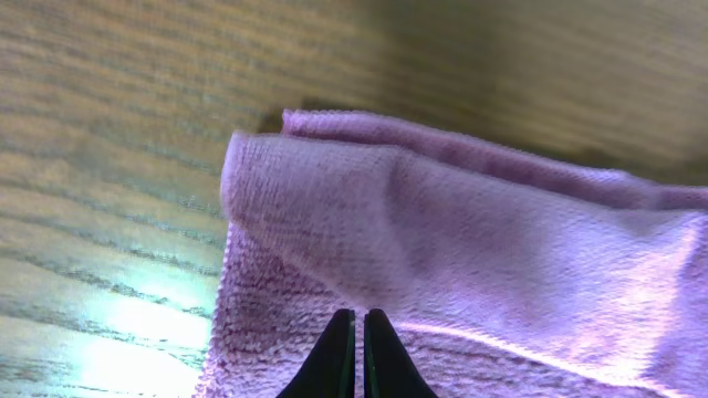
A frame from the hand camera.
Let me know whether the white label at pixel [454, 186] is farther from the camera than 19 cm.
Not in frame
Could you figure out which of point [573, 83] and point [219, 233] is farther away?
Point [573, 83]
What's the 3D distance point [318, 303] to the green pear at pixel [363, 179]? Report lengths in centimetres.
Not found
distance point [574, 370] and the cloth at pixel [465, 243]
Report lengths in centimetres.
Roughly 6.8 cm
Point [285, 60] and point [693, 177]: which one is nearer to the camera?
Point [285, 60]
